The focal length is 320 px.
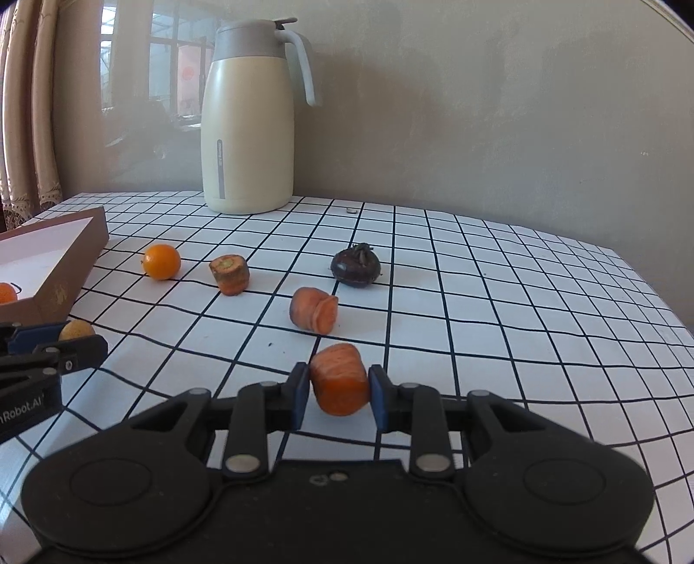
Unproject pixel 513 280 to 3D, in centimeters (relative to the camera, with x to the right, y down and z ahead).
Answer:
(19.0, -1.6, 31.7)

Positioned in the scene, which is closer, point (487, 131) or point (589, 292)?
point (589, 292)

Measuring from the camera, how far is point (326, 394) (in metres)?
0.132

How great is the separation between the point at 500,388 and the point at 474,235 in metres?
0.280

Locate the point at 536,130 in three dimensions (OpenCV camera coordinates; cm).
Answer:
(31.7, -26.4, 40.1)

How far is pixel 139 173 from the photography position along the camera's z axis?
54.7 cm

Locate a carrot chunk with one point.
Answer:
[341,378]

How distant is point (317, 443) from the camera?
15.6cm

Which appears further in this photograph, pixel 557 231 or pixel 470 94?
pixel 557 231

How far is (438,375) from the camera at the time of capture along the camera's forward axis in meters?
0.200

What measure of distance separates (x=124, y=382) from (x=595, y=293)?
0.477 metres

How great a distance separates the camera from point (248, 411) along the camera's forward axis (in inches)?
3.12

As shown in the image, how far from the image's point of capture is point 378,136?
0.459 metres

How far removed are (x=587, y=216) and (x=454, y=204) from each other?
267mm

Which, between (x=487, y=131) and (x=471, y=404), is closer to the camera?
(x=471, y=404)

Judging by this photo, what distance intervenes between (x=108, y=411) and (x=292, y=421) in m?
0.142

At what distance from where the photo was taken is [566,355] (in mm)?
217

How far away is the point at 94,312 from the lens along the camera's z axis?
22.7 centimetres
